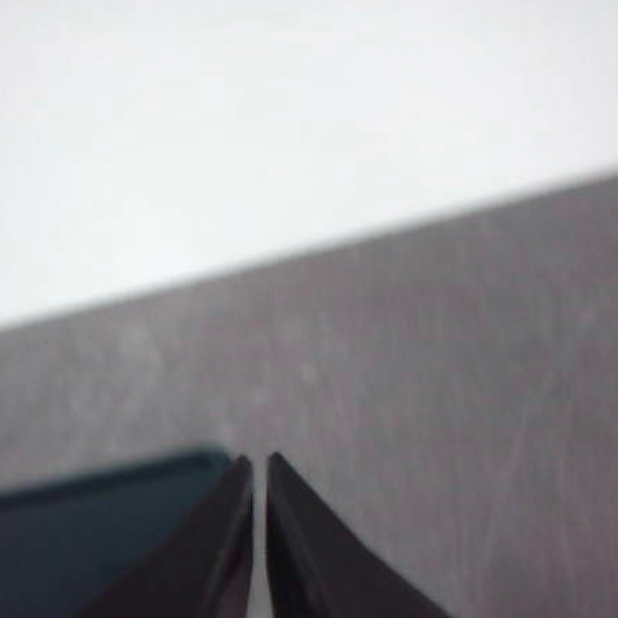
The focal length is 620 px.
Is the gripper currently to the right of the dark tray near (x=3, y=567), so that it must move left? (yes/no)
yes

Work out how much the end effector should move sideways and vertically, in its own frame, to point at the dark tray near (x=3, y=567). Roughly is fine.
left by 16 centimeters / down by 21 centimeters

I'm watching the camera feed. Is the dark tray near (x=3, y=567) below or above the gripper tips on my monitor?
below

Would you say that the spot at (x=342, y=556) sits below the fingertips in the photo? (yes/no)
yes

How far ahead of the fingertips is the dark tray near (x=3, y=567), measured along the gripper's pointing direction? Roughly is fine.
20 centimeters

